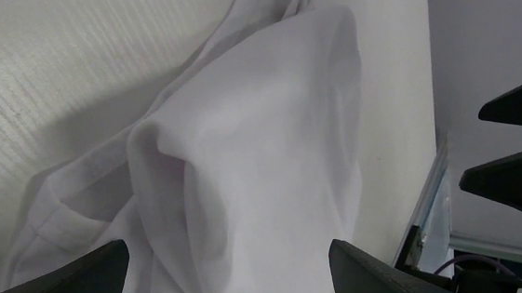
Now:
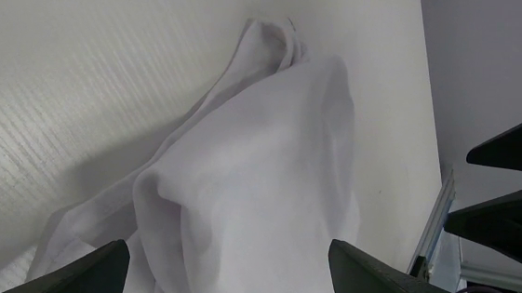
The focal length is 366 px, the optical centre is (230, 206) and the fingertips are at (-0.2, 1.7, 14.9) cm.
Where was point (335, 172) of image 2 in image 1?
[340, 134]
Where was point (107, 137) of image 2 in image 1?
[92, 86]
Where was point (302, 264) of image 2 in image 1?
[308, 233]
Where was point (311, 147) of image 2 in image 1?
[317, 104]
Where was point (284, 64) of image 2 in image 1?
[289, 11]
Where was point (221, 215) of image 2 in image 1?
[228, 175]
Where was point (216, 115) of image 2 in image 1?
[219, 64]
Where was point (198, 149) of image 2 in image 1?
[201, 99]
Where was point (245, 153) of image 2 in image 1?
[253, 106]
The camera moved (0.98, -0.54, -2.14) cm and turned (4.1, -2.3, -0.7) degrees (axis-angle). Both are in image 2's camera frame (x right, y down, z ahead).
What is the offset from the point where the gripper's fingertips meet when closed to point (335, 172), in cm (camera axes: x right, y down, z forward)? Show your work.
Match in image 1: (340, 134)
Lens distortion: small
Corrected for the turn = (340, 134) rotated by (-4.1, 2.3, 0.7) degrees = (356, 162)
Disparity in x = 356 − 335 = 21 px
Pixels from centre = 356 − 230 = 126 px
Depth = (focal length × move right − pixels from centre × move ahead) ÷ disparity = (366 × 0.98 − 126 × (-2.14)) ÷ 21 = (358.68 − (-269.64)) ÷ 21 = 628.32 ÷ 21 = 29.9 cm
Right of the camera = (x − centre x) × depth ÷ focal length = (335 − 230) × 29.9 ÷ 366 = 8.6 cm
Down from the camera = (y − centre y) × depth ÷ focal length = (172 − 206) × 29.9 ÷ 366 = -2.8 cm
Offset = (right, down, depth) − fingertips = (8.6, -2.8, 29.9) − (-0.2, 1.7, 14.9) = (8.8, -4.5, 15.0) cm
Between the fingers? no
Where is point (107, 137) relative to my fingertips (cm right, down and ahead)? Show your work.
Match in image 1: (92, 86)
Lens distortion: small
Corrected for the turn = (92, 86) rotated by (-4.1, 2.3, 0.7) degrees = (112, 114)
Disparity in y = 114 − 137 = -23 px
Pixels from centre = 114 − 206 = -92 px
Depth = (focal length × move down − pixels from centre × move ahead) ÷ disparity = (366 × (-0.54) − (-92) × (-2.14)) ÷ (-23) = (-197.64 − 196.88) ÷ (-23) = -394.52 ÷ (-23) = 17.2 cm
Right of the camera = (x − centre x) × depth ÷ focal length = (107 − 230) × 17.2 ÷ 366 = -5.8 cm
Down from the camera = (y − centre y) × depth ÷ focal length = (137 − 206) × 17.2 ÷ 366 = -3.2 cm
Offset = (right, down, depth) − fingertips = (-5.8, -3.2, 17.2) − (-0.2, 1.7, 14.9) = (-5.6, -4.9, 2.3) cm
Between the fingers? no
